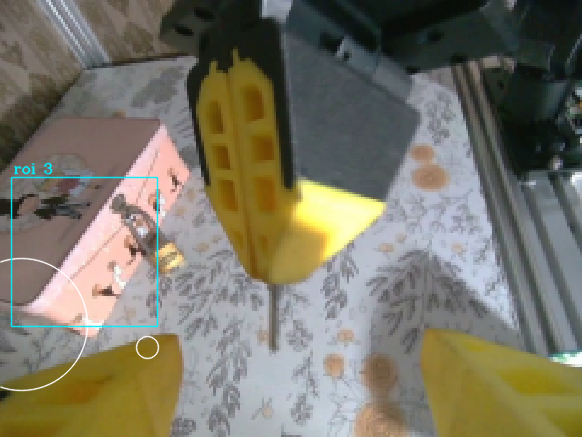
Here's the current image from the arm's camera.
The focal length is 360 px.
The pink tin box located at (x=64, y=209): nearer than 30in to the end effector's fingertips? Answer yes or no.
Yes
